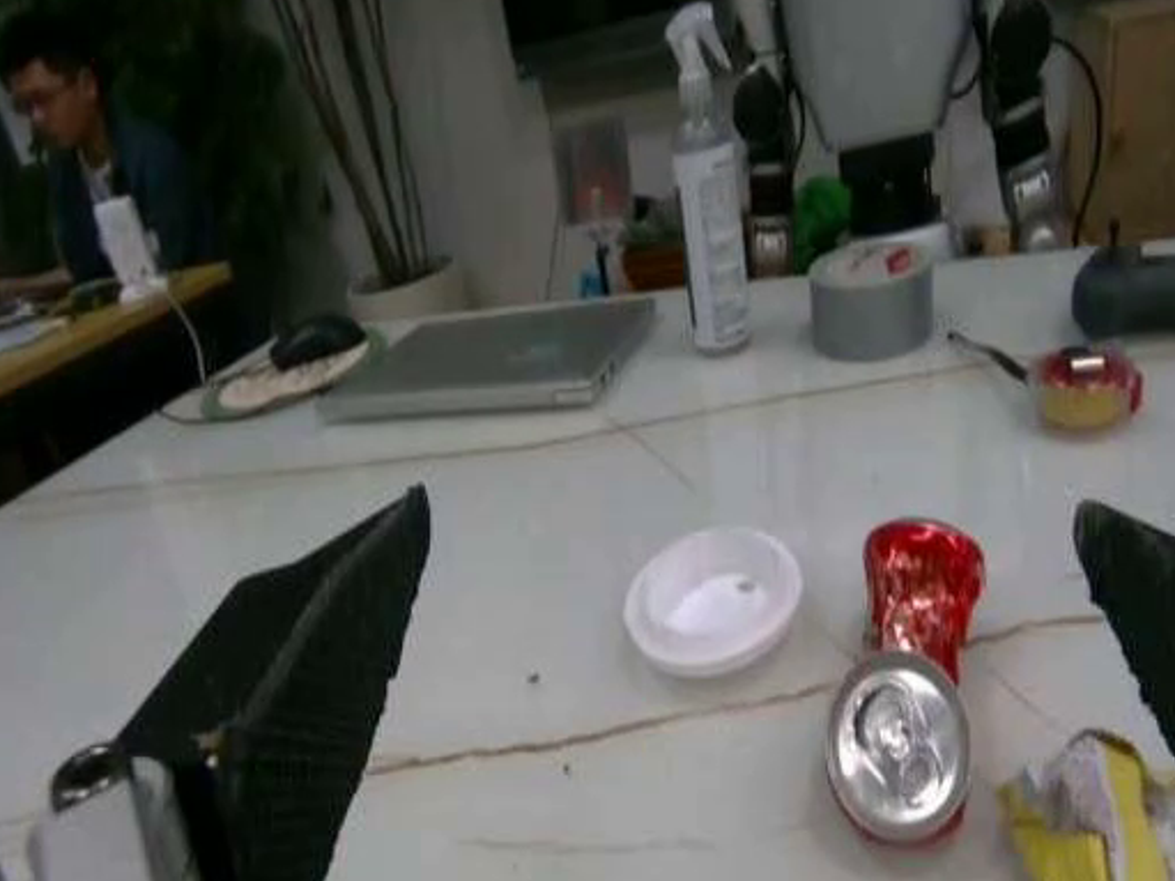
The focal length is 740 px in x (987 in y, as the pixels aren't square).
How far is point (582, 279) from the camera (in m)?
2.588
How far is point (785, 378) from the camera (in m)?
0.625
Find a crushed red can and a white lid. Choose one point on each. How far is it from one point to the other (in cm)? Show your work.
Crushed red can: at (895, 728), depth ~ 28.6 cm
White lid: at (711, 603), depth ~ 41.1 cm
Gap in the image plane ~ 6.9 cm
Depth gap = 41.1 - 28.6 = 12.5 cm
Distance = sqrt(gap in the image plane**2 + depth gap**2) = sqrt(6.9**2 + 12.5**2) = 14.3 cm
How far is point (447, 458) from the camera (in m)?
0.632
